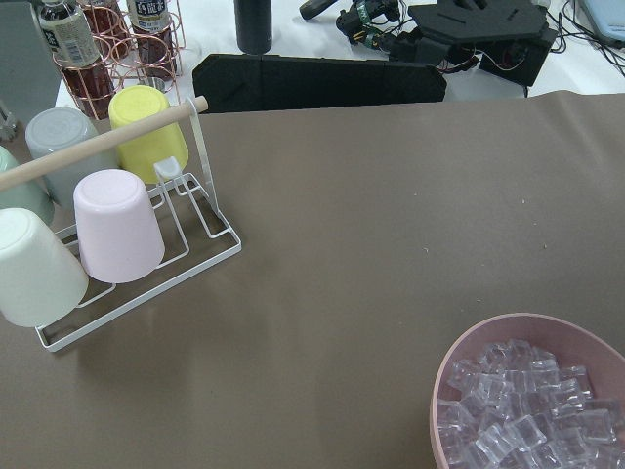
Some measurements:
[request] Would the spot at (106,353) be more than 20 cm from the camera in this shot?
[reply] Yes
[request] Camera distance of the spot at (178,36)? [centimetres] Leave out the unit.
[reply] 92.5
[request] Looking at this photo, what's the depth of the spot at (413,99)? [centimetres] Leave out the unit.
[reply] 72.6
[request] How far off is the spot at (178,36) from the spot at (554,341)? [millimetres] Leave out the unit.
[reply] 870
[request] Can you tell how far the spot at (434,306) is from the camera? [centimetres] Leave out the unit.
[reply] 51.8
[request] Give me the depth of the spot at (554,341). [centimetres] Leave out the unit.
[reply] 42.6
